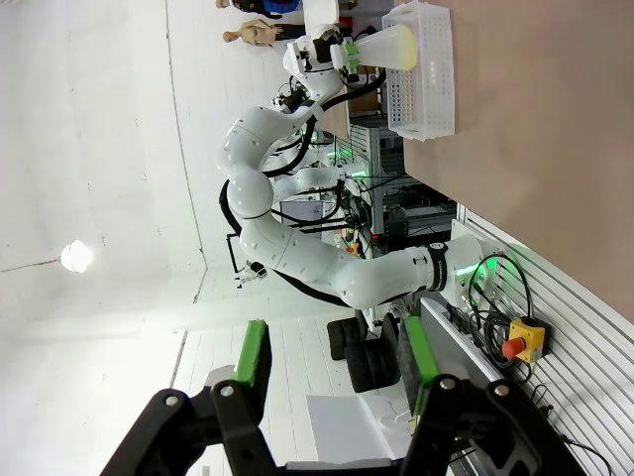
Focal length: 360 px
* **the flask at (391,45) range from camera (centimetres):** 65
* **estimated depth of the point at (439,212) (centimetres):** 225
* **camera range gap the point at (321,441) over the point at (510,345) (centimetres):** 47
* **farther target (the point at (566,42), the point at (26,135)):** point at (26,135)
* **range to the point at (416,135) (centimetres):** 70
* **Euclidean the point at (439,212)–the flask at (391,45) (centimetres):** 173
